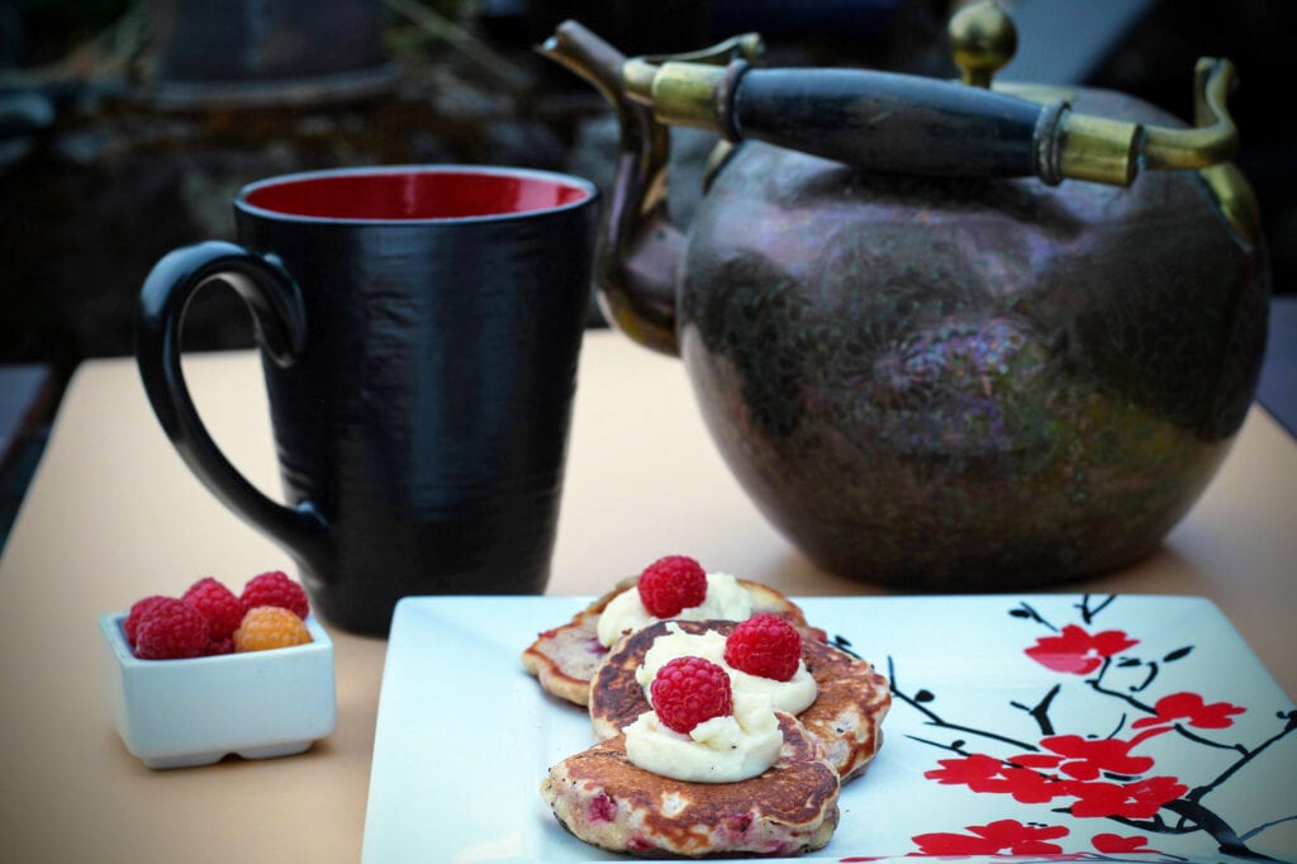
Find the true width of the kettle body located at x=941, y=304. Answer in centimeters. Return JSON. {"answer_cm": 21.3}
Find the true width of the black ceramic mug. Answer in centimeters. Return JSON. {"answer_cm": 12.1}
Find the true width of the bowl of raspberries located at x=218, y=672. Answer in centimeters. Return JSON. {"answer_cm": 5.5}
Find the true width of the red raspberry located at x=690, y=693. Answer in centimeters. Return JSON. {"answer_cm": 1.9}
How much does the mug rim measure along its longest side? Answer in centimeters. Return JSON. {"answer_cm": 10.2}
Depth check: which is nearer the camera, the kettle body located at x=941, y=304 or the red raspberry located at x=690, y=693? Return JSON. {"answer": "red raspberry"}
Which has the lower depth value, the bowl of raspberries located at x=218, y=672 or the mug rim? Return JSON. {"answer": "bowl of raspberries"}
